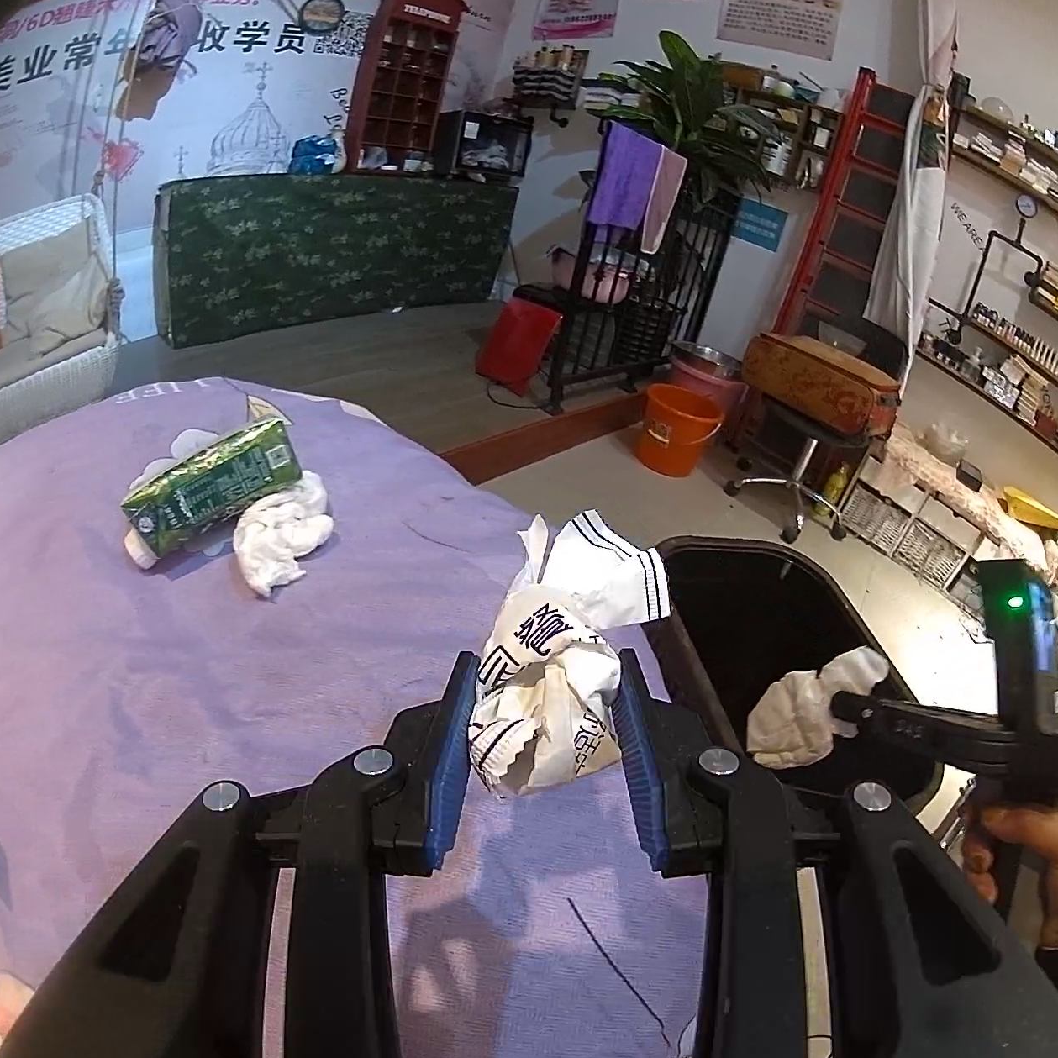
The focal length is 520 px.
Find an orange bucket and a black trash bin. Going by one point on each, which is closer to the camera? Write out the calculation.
Orange bucket: pixel (681, 424), depth ~ 168.0 cm
Black trash bin: pixel (755, 614), depth ~ 49.5 cm
Compare the depths: 49.5 < 168.0
Closer to the camera: black trash bin
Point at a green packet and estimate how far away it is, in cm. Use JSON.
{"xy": [251, 462], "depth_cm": 27.1}
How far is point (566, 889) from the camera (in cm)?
16.1
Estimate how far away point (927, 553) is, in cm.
158.1
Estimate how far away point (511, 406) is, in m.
1.659
